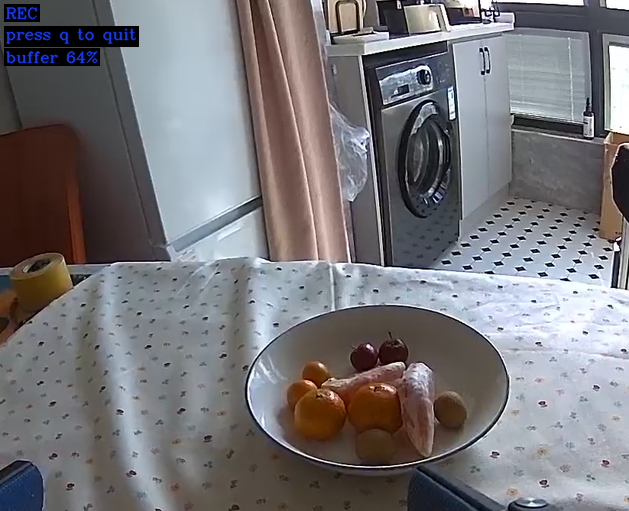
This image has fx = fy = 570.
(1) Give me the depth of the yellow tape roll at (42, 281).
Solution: Maybe 0.680 m.
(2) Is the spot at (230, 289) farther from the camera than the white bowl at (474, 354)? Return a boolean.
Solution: True
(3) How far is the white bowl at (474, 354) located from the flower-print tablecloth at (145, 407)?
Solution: approx 0.290 m
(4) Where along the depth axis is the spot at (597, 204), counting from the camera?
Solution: Maybe 2.583 m.
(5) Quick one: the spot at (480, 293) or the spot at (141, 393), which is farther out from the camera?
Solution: That's the spot at (480, 293).
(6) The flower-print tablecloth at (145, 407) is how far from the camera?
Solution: Somewhere near 0.479 m.
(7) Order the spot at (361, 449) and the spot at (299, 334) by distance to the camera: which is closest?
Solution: That would be the spot at (361, 449).
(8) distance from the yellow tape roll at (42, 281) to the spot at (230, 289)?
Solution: It comes to 0.252 m.
